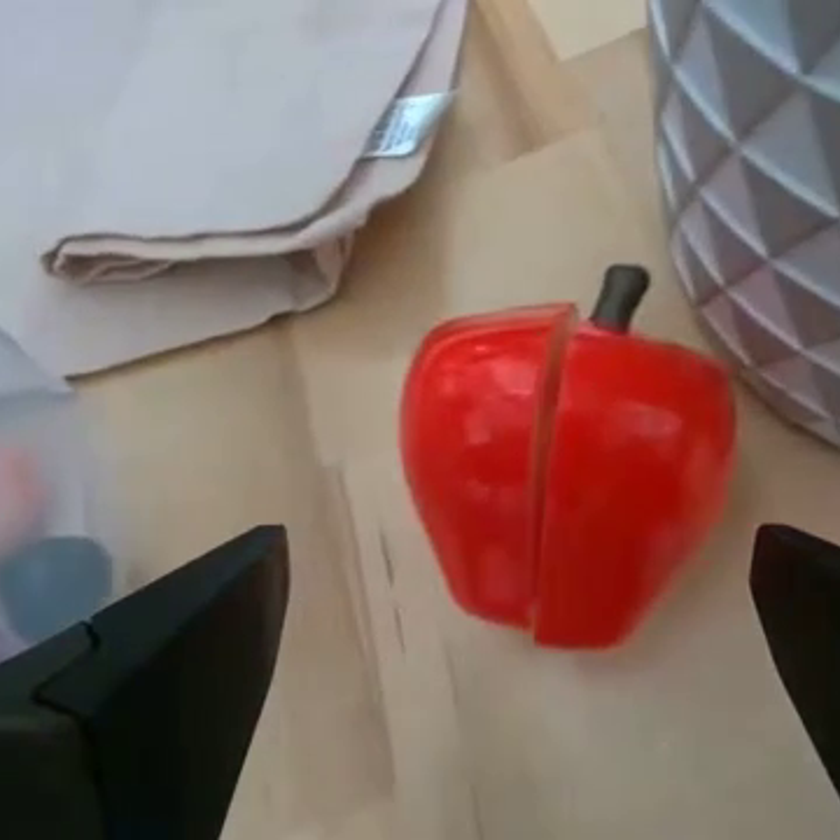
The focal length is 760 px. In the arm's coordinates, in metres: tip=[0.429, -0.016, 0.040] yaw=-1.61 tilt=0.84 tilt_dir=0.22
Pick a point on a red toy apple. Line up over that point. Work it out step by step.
Red toy apple: pixel (568, 418)
Spot straight below the gripper: (542, 570)
Error right in the picture: about 0.006 m
Error up in the picture: about 0.018 m
Picture right, in the arm's axes = (cos(yaw), sin(yaw)) = (cos(-1.61), sin(-1.61)) = (-0.039, -0.999)
Picture up, in the arm's axes = (-sin(yaw), cos(yaw)) = (0.999, -0.039)
Move = error right * picture right + error up * picture up = 0.006 * (-0.039, -0.999) + 0.018 * (0.999, -0.039) = (0.018, -0.007) m
New position = tip + move = (0.429, -0.016) + (0.018, -0.007) = (0.447, -0.023) m
Distance to move = sqrt(0.018^2 + (-0.007)^2) = 0.019 m
Lined up before the move (within 0.02 m)? 0.019 < 0.02, so yes
